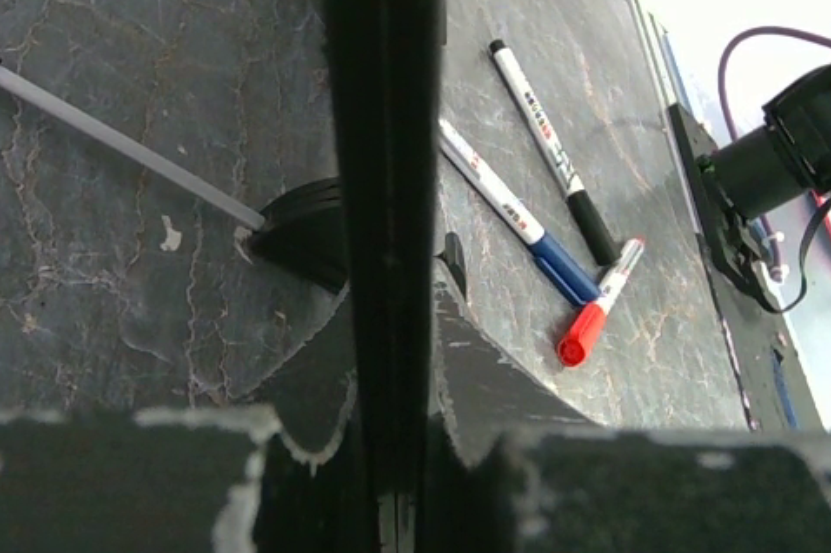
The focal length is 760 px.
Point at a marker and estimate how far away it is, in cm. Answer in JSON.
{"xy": [600, 240], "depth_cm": 39.5}
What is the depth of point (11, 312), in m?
0.161
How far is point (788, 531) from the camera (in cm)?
3.2
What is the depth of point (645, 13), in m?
0.834
